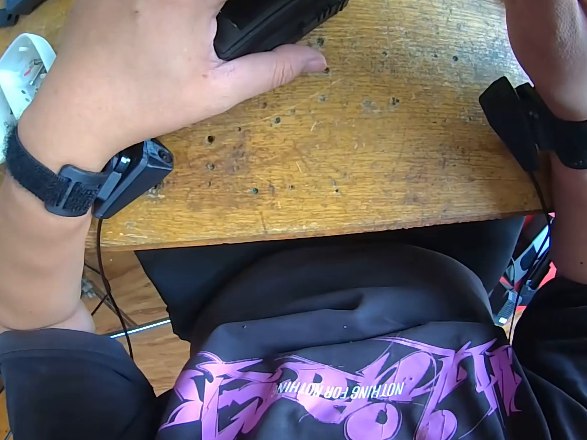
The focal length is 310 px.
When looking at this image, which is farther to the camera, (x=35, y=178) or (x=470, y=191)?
(x=470, y=191)

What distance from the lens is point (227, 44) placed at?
0.135m

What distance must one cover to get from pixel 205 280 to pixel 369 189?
28.8cm

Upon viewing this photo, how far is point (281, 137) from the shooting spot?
0.203m

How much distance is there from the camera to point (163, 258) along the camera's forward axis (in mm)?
427

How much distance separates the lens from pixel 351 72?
185 millimetres

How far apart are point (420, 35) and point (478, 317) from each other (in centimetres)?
31.0

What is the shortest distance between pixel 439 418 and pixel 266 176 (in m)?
0.235

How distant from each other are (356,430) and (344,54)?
10.46 inches

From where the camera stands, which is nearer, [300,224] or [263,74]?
[263,74]

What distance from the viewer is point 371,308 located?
277 mm

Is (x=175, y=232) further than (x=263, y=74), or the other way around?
(x=175, y=232)

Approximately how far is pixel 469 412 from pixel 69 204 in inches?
12.57

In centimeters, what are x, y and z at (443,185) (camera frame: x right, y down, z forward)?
(11.3, -2.6, 21.2)

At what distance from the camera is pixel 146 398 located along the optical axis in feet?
0.825

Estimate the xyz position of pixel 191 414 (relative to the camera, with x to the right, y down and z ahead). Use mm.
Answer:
(-81, 165, 212)

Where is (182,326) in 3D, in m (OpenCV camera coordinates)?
(-0.177, 0.174, 0.457)

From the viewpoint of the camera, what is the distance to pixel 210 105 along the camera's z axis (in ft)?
0.475

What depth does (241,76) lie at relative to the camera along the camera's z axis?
146 mm

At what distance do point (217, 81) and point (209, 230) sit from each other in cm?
12.2

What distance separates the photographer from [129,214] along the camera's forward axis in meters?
0.224
